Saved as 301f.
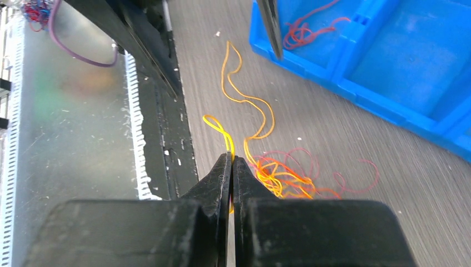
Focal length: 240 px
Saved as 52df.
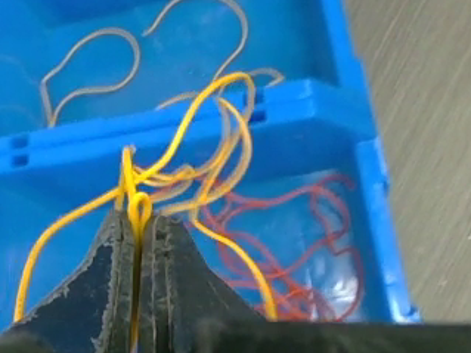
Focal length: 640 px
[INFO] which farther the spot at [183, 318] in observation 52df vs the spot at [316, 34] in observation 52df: The spot at [316, 34] in observation 52df.
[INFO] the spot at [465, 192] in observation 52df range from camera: 42.9 cm.
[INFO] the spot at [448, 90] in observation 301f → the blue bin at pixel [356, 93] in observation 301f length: 13.4 cm.
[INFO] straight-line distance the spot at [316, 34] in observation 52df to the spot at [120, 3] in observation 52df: 15.1 cm.
